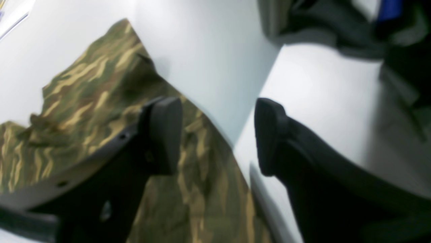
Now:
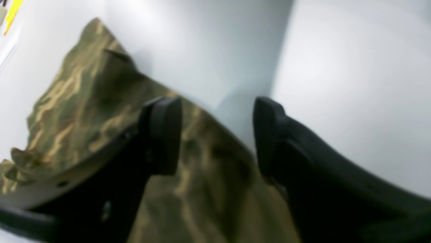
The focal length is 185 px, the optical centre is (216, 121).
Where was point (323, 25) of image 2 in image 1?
[277, 94]
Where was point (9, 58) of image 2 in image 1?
[43, 47]
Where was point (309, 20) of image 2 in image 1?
[271, 89]
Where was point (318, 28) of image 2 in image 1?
[274, 95]
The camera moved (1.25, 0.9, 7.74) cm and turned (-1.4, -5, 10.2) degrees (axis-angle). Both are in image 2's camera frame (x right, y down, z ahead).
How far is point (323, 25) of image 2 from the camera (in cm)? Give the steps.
Same point in image 1: (277, 94)
Lens distortion: small
With the camera's turn undone = (277, 94) rotated by (1.4, 5, -10.2) degrees = (289, 76)
Disparity in y = 76 - 25 = 51 px
Pixels from centre = 76 - 121 = -45 px
Depth = (focal length × move down - pixels from centre × move ahead) / disparity = (185 × 0.9 - (-45) × 7.74) / 51 = (166.5 - (-348.3)) / 51 = 514.8 / 51 = 10.1 cm
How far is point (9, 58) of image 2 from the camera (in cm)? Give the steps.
Same point in image 1: (43, 47)
Lens distortion: too large to triangulate
Depth by eye ≈ 27.2 cm
